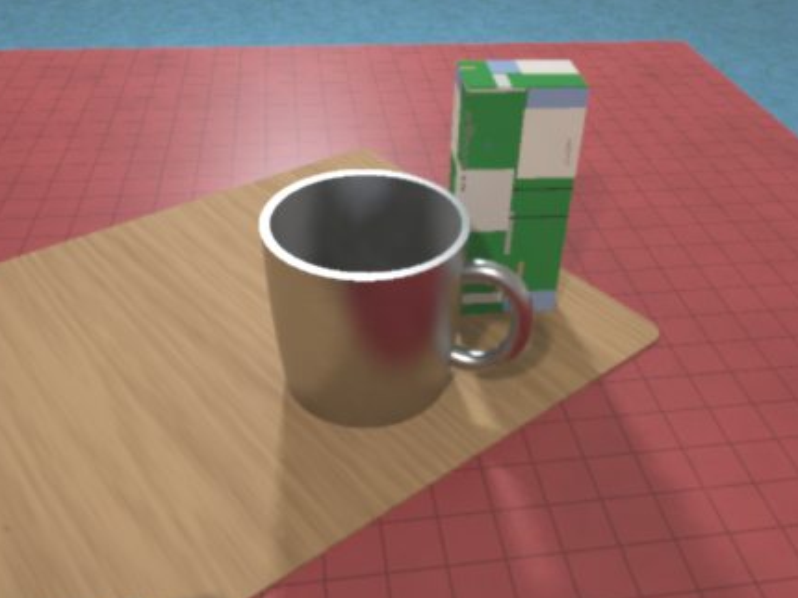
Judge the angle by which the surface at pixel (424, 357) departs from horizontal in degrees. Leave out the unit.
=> 86
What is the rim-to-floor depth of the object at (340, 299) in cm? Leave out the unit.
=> 7.8
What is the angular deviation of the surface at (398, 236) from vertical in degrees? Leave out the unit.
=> 2
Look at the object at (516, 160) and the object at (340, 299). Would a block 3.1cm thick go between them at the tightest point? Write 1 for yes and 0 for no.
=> 0
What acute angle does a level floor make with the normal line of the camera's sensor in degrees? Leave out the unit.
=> 37
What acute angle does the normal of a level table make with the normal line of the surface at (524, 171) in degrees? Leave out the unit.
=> 90
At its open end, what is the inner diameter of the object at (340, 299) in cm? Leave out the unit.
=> 8.1
